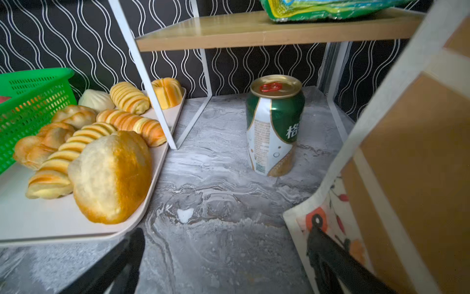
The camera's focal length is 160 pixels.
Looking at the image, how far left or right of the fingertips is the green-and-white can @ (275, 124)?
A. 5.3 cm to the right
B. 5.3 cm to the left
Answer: A
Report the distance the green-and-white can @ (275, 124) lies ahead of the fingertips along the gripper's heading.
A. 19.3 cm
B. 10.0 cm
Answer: B
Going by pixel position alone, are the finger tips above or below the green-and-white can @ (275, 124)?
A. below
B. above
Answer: A
